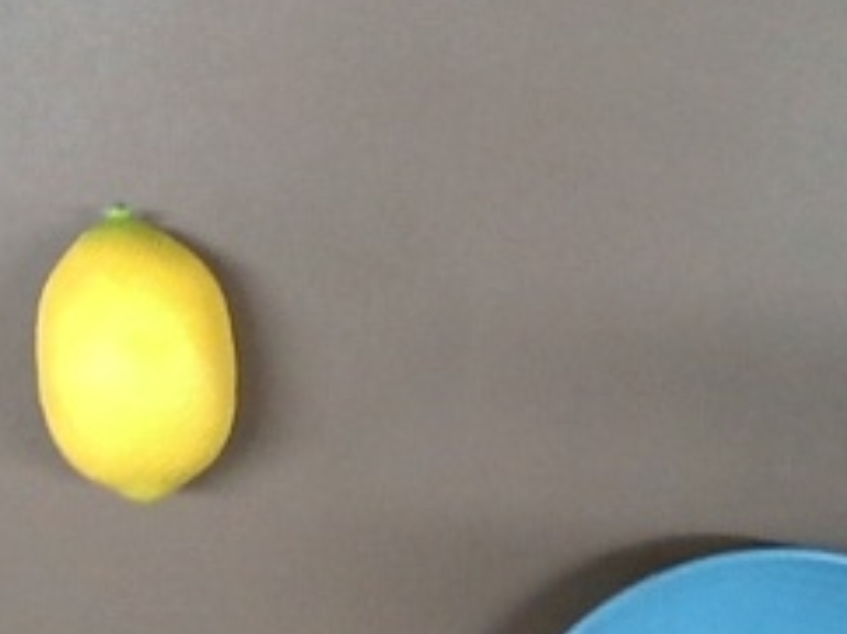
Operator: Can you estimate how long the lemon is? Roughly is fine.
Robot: approx. 88 mm
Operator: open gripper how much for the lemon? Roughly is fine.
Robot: approx. 60 mm
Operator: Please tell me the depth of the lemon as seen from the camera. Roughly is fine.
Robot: approx. 399 mm
